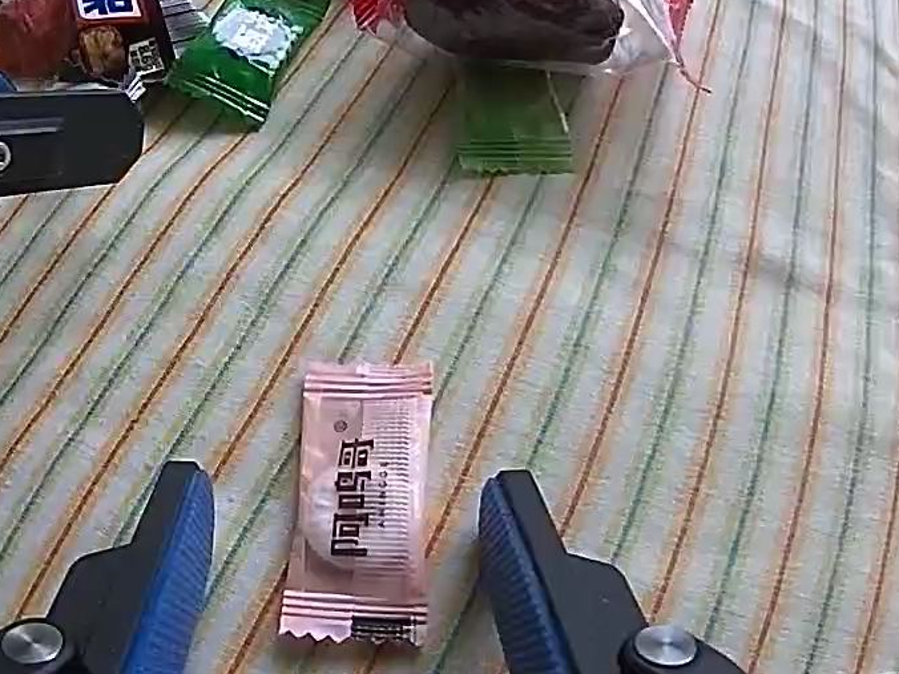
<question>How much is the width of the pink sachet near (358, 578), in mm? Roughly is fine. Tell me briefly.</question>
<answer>20mm wide.</answer>
